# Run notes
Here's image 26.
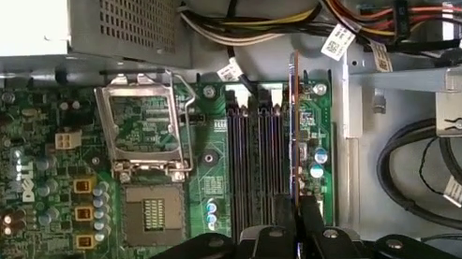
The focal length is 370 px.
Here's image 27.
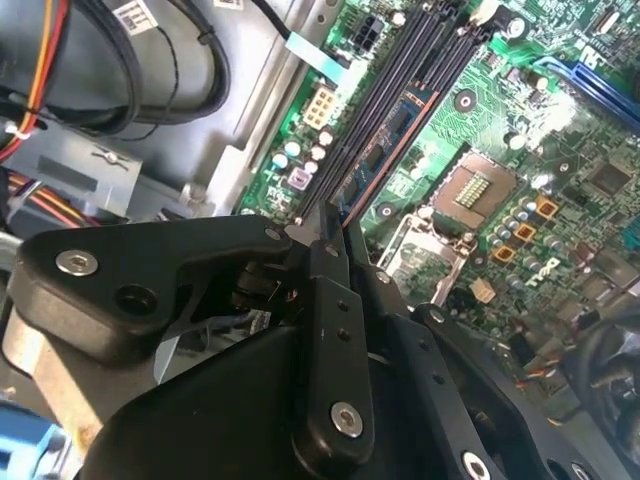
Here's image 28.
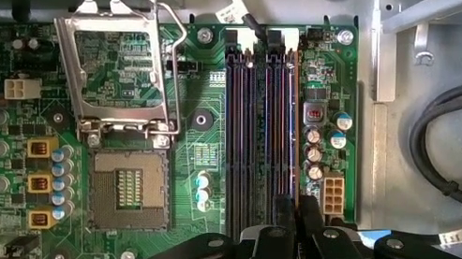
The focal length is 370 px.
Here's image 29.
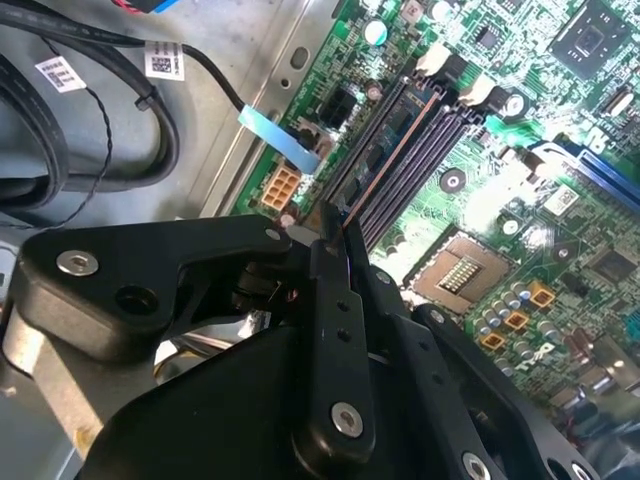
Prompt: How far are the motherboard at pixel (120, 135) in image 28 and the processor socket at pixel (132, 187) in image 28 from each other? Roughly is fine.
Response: 3 centimeters or so.

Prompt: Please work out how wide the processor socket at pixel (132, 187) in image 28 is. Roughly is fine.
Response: Best guess: 4 centimeters.

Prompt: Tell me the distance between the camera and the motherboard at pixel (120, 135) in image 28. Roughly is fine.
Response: I'd say 19 centimeters.

